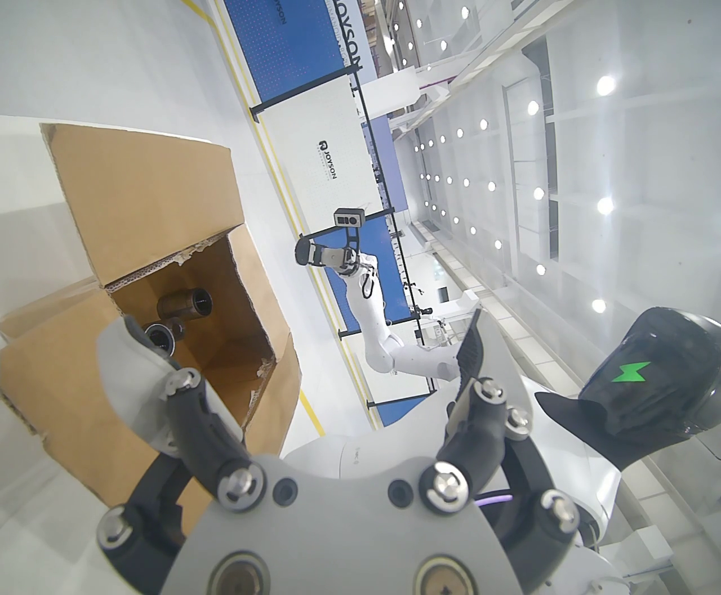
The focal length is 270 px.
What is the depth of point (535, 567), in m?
0.05
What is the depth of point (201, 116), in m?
1.79
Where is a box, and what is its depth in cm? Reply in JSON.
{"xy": [156, 209], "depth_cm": 25.8}
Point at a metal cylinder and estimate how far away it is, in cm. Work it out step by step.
Position in the image: (186, 304)
Endpoints: (182, 290), (186, 319)
Apparent size = √((186 - 182)² + (319 - 290)²) = 29 px
Real size ≈ 4.8 cm
Depth = focal length · real size / apparent size = 270 · 4.8 / 29 = 44.7 cm
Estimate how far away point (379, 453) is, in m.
0.54
